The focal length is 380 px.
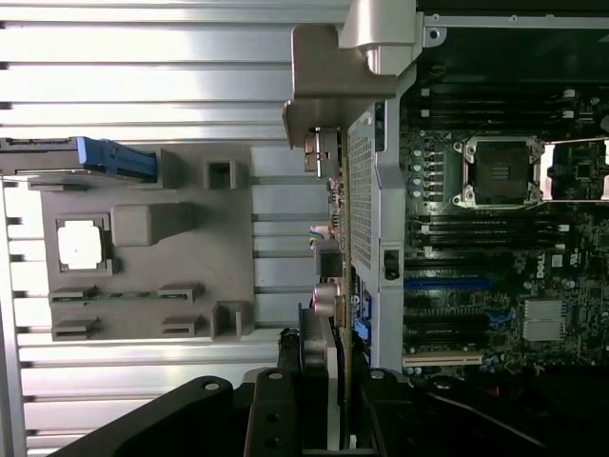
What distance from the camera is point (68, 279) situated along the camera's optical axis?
393 mm

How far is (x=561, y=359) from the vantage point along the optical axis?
0.414 m

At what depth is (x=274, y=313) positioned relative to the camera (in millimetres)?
414

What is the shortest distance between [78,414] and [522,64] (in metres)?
0.573

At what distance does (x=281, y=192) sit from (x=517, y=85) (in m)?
0.266

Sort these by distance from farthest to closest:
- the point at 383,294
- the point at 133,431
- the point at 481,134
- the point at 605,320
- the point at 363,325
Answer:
the point at 605,320
the point at 481,134
the point at 363,325
the point at 383,294
the point at 133,431

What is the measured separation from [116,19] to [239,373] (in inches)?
15.68

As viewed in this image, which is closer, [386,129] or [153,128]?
[386,129]

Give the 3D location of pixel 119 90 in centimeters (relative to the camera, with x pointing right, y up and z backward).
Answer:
(-19.3, 14.8, -38.8)

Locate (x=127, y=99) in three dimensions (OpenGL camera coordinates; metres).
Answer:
(-0.185, 0.140, -0.389)

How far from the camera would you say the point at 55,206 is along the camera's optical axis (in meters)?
0.388

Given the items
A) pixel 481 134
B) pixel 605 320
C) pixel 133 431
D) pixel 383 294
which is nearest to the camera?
pixel 133 431

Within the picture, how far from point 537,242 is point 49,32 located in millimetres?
555

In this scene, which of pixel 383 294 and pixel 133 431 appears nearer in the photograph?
pixel 133 431

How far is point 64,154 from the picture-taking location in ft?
0.792

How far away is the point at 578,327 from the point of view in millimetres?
410

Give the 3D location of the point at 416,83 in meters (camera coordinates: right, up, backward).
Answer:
(0.111, 0.148, -0.368)

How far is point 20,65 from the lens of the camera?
1.262ft

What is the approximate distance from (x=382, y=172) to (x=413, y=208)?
15.8cm

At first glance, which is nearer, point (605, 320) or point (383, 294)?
point (383, 294)

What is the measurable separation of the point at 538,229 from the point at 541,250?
2.4 centimetres

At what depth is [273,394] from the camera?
3.77 inches

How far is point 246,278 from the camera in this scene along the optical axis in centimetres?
40.5
